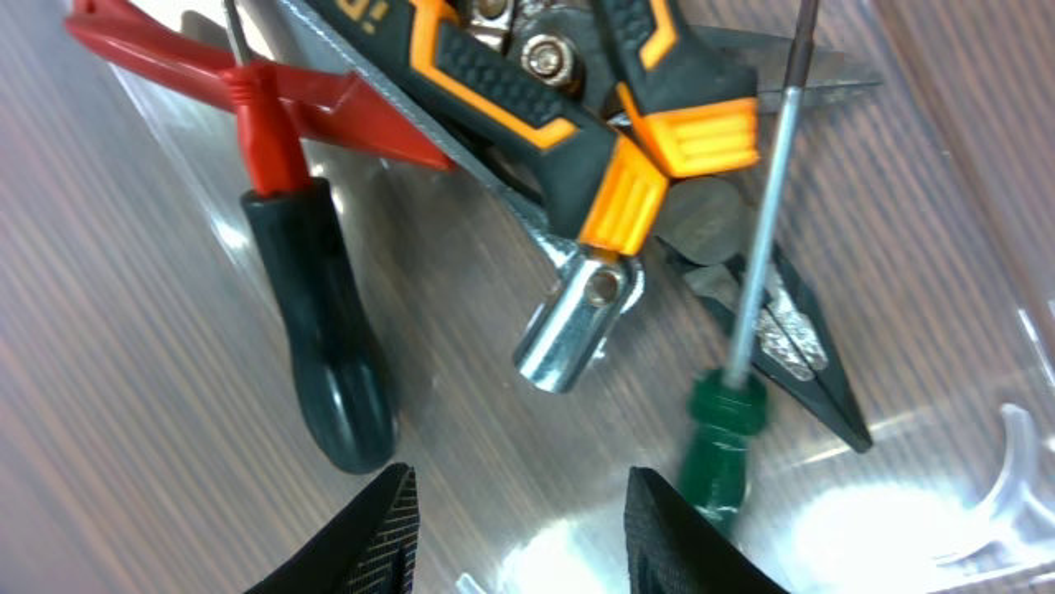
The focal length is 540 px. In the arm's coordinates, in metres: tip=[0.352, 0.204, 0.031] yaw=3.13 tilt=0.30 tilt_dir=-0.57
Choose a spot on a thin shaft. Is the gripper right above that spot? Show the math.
Thin shaft: pixel (742, 347)
Where the gripper would land: (567, 386)
Gap right in the picture ≈ 0.037 m
Gap up in the picture ≈ 0.021 m
Picture right, in the arm's axes = (cos(yaw), sin(yaw)) = (cos(3.13), sin(3.13)) = (-1.000, 0.012)
Picture up, in the arm's axes = (-sin(yaw), cos(yaw)) = (-0.012, -1.000)
Move = gap right * picture right + gap up * picture up = 0.037 * (-1.000, 0.012) + 0.021 * (-0.012, -1.000) = (-0.037, -0.021) m
New position = tip + move = (0.352, 0.204) + (-0.037, -0.021) = (0.315, 0.183) m
Distance to move = sqrt((-0.037)^2 + (-0.021)^2) = 0.043 m
Lined up (within 0.02 m)? 0.043 >= 0.02, so no
